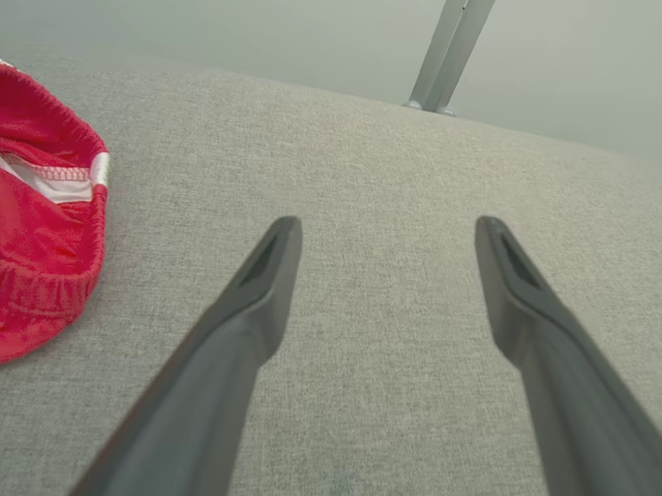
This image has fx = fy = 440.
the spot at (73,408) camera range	0.168 m
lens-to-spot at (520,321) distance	0.077 m
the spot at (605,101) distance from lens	0.736 m
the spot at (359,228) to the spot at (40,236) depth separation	0.063 m
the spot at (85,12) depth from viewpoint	0.590 m
